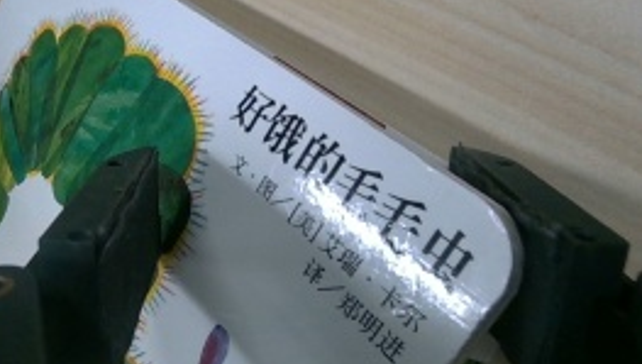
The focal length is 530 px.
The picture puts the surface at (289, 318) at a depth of 9 cm.
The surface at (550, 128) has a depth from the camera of 11 cm.
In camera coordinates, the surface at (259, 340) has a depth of 9 cm.
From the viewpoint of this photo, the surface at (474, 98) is 12 cm away.
